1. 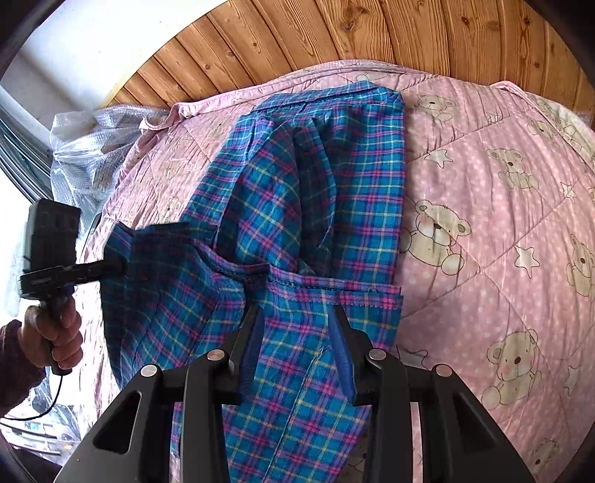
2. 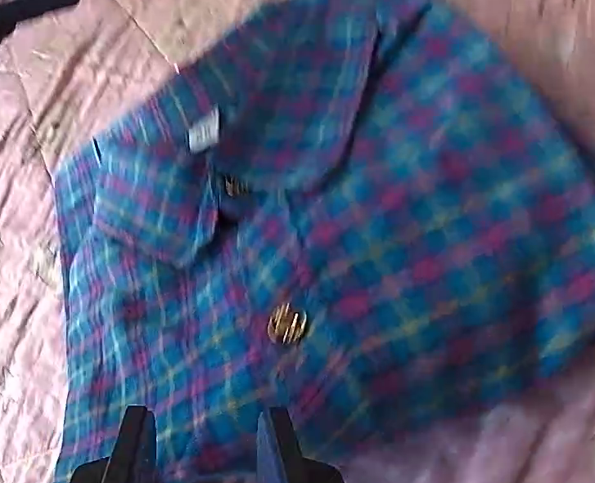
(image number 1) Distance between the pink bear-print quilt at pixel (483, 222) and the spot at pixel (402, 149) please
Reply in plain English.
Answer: The real-world distance between the pink bear-print quilt at pixel (483, 222) and the spot at pixel (402, 149) is approximately 11.8 cm.
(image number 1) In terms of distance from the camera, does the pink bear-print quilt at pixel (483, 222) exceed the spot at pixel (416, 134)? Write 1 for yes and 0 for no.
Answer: 0
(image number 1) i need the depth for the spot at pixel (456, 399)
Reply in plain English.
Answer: The camera sees the spot at pixel (456, 399) at a depth of 5.1 cm.
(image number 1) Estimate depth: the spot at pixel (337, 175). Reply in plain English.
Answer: The camera sees the spot at pixel (337, 175) at a depth of 23.7 cm.
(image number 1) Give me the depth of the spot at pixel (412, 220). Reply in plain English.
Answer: Along the camera's viewing axis, the spot at pixel (412, 220) is 19.1 cm out.
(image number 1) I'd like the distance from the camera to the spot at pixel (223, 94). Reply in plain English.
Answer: The camera sees the spot at pixel (223, 94) at a depth of 40.6 cm.
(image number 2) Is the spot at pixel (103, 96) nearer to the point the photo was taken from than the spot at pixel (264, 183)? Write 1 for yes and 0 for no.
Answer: 0
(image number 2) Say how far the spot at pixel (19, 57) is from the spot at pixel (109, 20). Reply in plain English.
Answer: The estimated distance from the spot at pixel (109, 20) to the spot at pixel (19, 57) is 13.2 cm.
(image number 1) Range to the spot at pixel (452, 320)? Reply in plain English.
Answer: From where the picture was taken, the spot at pixel (452, 320) is about 14.4 cm away.
